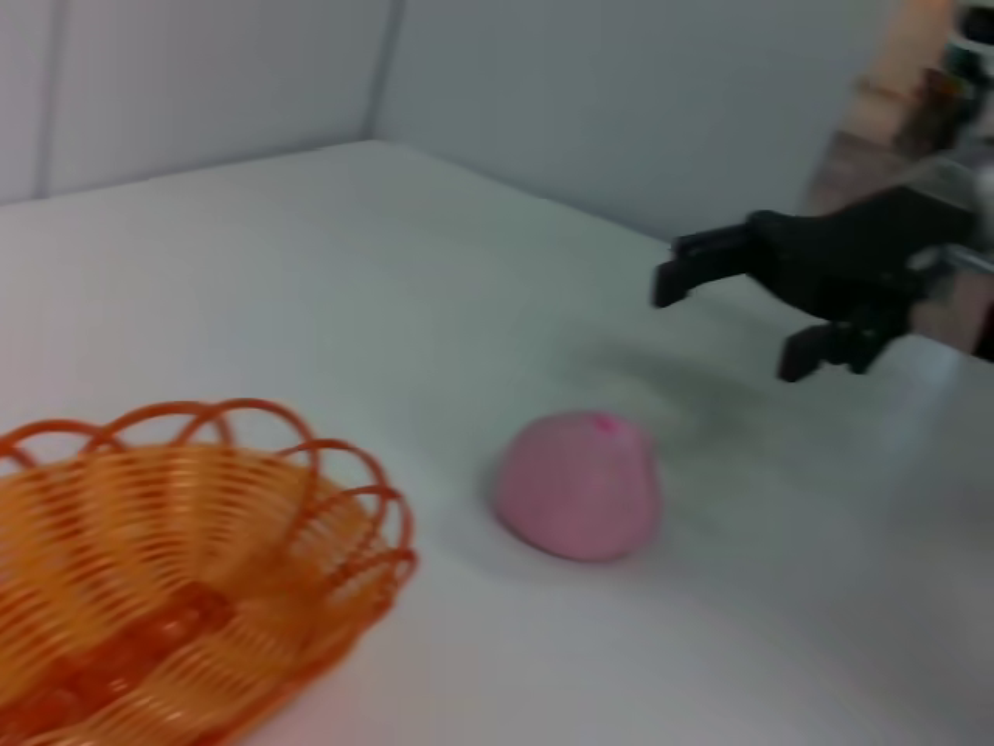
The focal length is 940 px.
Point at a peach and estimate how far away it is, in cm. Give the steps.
Location: (578, 484)
Edges: (493, 486), (657, 486)
Span in the image = 657 − 493 = 164 px
Real span ≈ 6.1 cm
Depth = focal length × real span / span in the image = 940 × 6.1 / 164 = 35.0 cm
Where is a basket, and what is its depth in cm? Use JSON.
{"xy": [173, 577], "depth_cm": 28.0}
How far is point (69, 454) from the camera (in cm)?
32.9
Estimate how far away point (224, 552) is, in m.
0.291
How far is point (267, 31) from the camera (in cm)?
63.4
